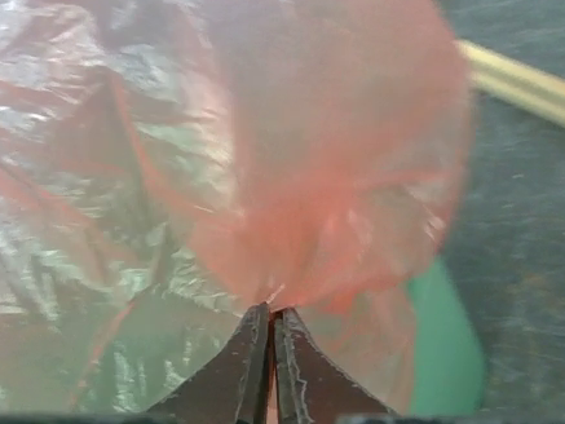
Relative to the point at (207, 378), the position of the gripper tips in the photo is higher.
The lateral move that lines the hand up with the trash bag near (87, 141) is 3 inches left.
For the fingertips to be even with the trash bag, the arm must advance 4 inches.
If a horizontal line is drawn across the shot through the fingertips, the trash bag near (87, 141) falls above it.
